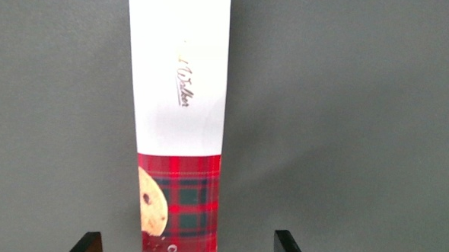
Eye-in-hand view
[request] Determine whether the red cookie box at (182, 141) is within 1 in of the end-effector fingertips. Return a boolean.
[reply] false
